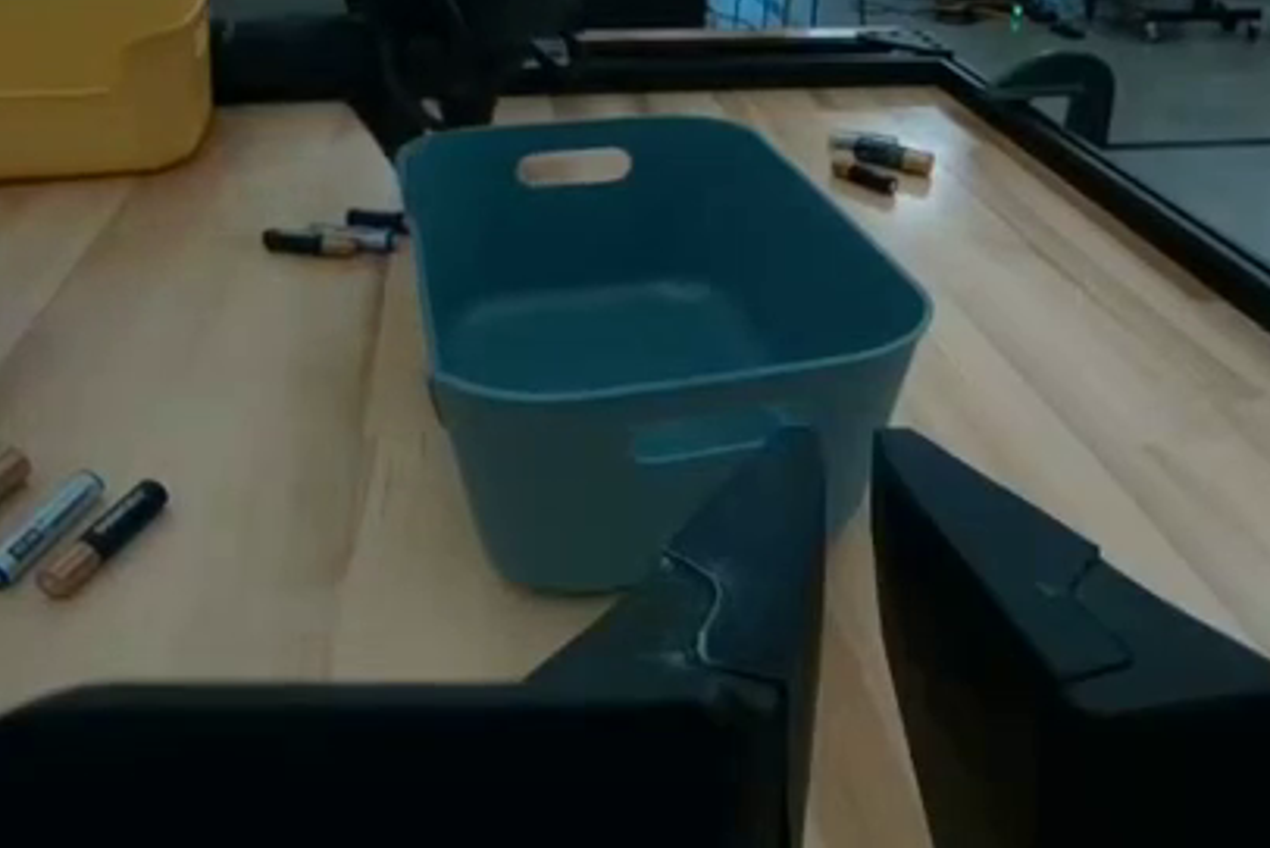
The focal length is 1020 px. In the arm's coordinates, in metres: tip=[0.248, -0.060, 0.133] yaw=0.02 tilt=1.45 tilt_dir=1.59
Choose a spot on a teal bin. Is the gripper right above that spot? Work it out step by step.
Teal bin: at (642, 326)
Going straight down, the gripper lands: below the picture
Gap right in the picture ≈ -0.049 m
Gap up in the picture ≈ 0.287 m
Picture right, in the arm's axes = (cos(yaw), sin(yaw)) = (cos(0.02), sin(0.02)) = (1.000, 0.020)
Picture up, in the arm's axes = (-sin(yaw), cos(yaw)) = (-0.020, 1.000)
Move = gap right · picture right + gap up · picture up = -0.049 · (1.000, 0.020) + 0.287 · (-0.020, 1.000) = (-0.055, 0.286) m
Target = tip + move = (0.248, -0.060) + (-0.055, 0.286) = (0.193, 0.226) m
Length of the move = √((-0.055)² + 0.286²) = 0.291 m
Lined up (within 0.02 m)? 0.291 ≥ 0.02, so no
